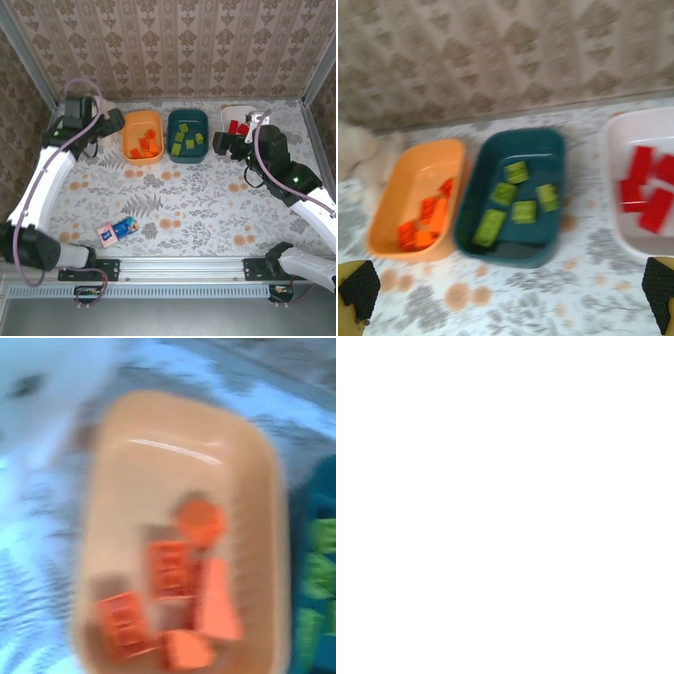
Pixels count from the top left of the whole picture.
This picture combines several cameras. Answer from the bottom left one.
Depth reading at the spot at pixel x=196, y=592 (cm)? No need to be exact. Say it as you would aloud. -> thirty-seven centimetres
Could you check if the spot at pixel x=132, y=622 is closer to the camera than 82 centimetres? Answer yes or no. -> yes
Which one is deeper in the image, the spot at pixel x=233, y=440 or the spot at pixel x=152, y=338? -> the spot at pixel x=152, y=338
quick q: the spot at pixel x=161, y=579 farther from cam than the spot at pixel x=288, y=474? Answer yes or no. -> no
What's the camera depth reading for the spot at pixel x=15, y=472 (cm)? No need to be exact. Say it as you would aloud. -> thirty-two centimetres
Next, the distance between the spot at pixel x=152, y=338 and the spot at pixel x=132, y=622. [cm] No need to be exact. Say it as you would aloud. -> thirty centimetres
